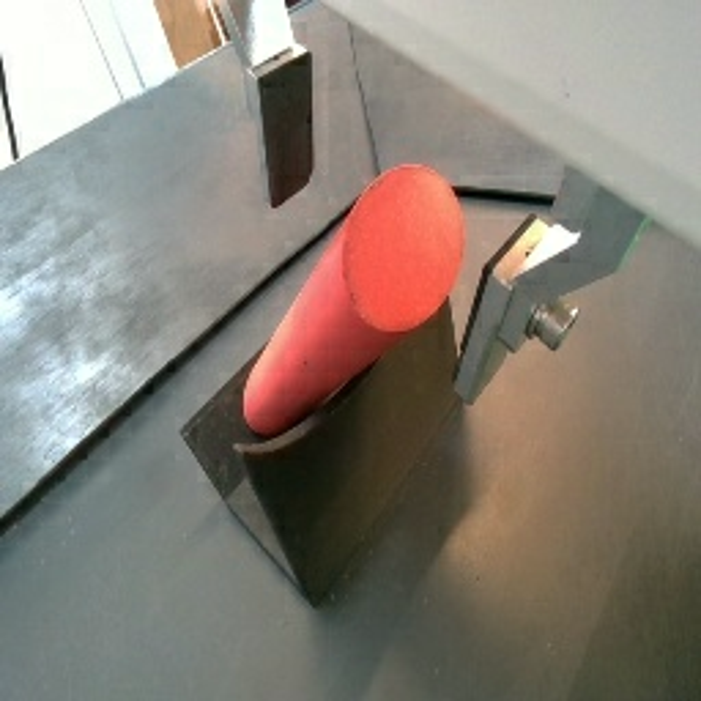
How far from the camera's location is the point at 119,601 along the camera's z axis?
0.229m

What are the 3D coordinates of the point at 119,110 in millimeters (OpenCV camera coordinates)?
(-219, -179, 416)

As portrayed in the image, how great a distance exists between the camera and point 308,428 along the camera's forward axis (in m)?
0.169

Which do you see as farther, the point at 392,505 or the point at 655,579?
the point at 392,505

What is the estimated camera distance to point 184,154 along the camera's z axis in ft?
1.381

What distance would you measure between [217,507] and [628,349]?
23.6cm

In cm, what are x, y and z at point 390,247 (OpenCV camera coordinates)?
(1.4, -2.4, 12.9)

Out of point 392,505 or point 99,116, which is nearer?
point 392,505

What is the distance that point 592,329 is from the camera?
24.2 cm

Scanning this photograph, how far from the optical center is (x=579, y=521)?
17.7 cm

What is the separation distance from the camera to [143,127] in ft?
1.370

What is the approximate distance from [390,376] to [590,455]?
3.74 inches

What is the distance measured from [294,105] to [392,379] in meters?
0.098

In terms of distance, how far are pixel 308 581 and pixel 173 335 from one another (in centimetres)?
24.1

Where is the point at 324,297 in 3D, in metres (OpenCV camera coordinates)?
(-0.006, -0.013, 0.135)

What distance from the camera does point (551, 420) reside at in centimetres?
21.2

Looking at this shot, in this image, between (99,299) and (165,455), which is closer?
(165,455)

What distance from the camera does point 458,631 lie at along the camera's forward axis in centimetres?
16.6

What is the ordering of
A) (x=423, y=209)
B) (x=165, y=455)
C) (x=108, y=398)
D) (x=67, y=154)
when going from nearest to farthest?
(x=423, y=209) < (x=165, y=455) < (x=108, y=398) < (x=67, y=154)

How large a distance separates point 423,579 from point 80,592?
0.639 feet

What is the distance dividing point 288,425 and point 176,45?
107.99 inches

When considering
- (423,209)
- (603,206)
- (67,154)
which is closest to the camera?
(603,206)

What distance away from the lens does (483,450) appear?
21.5 cm
